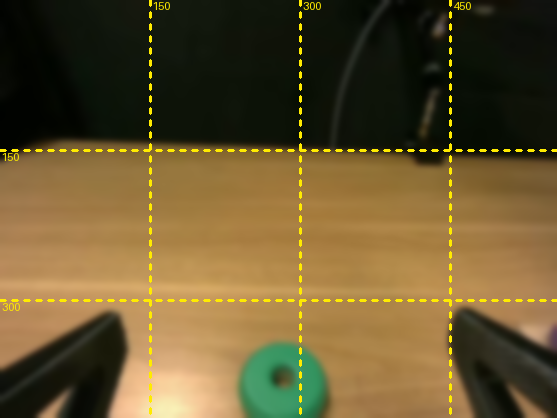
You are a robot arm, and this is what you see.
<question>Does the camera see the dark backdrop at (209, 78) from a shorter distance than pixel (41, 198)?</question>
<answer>no</answer>
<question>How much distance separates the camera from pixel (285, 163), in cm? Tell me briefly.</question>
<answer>Looks like 55.4 centimeters.</answer>
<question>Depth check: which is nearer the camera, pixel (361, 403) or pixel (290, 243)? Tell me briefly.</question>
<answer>Pixel (361, 403), it seems.</answer>
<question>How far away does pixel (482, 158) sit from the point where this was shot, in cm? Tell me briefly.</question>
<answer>I'd say 61.9 centimeters.</answer>
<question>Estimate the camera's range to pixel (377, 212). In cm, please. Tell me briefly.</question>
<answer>Approximately 43.8 centimeters.</answer>
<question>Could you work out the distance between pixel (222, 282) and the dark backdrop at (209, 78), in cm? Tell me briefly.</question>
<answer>It's about 45.4 centimeters.</answer>
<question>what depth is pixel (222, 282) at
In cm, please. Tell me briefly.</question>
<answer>Somewhere near 31.4 centimeters.</answer>
